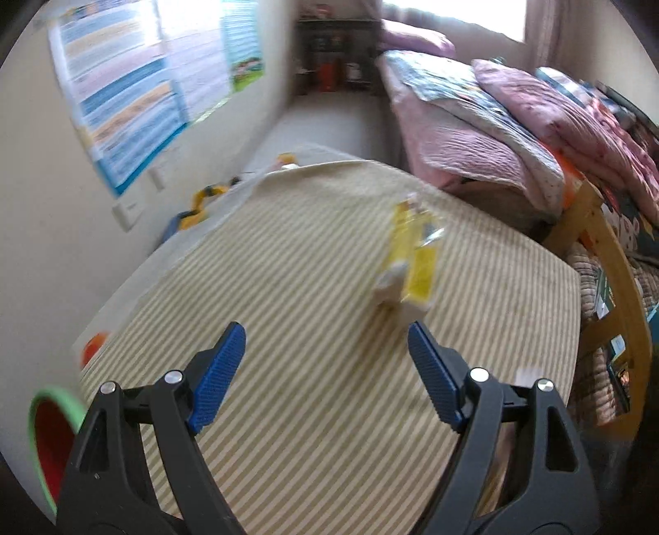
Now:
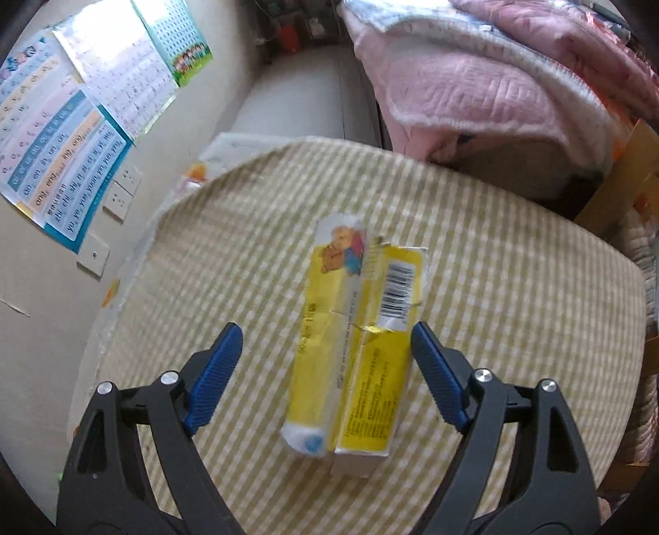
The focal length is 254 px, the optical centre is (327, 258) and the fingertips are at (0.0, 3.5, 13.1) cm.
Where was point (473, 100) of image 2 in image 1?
[473, 160]
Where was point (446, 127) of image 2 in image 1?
[455, 172]
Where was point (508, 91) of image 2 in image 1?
[495, 158]
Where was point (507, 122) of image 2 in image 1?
[490, 174]
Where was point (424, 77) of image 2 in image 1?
[446, 140]
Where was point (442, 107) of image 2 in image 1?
[454, 161]
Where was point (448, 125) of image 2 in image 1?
[456, 171]
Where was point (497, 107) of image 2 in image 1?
[486, 166]
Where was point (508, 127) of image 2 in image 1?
[490, 177]
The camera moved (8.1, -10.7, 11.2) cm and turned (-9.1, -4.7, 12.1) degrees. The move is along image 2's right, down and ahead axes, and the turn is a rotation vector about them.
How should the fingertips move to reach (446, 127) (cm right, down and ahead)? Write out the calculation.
Match in image 1: (455, 172)
Lens distortion: too large to triangulate
Depth by eye ≈ 17.9 cm
Right of the camera ≈ 10.2 cm
Down from the camera ≈ -11.2 cm
Offset = (right, down, depth) - fingertips = (10.2, -11.2, 17.9) - (0.0, 3.5, 13.1) = (10.2, -14.7, 4.8) cm
Between the fingers? no
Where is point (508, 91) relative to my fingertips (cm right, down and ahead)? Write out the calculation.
Match in image 1: (495, 158)
Lens distortion: too large to triangulate
Depth by eye ≈ 15.2 cm
Right of the camera ≈ 17.0 cm
Down from the camera ≈ -15.7 cm
Offset = (right, down, depth) - fingertips = (17.0, -15.7, 15.2) - (0.0, 3.5, 13.1) = (17.0, -19.2, 2.1) cm
Between the fingers? no
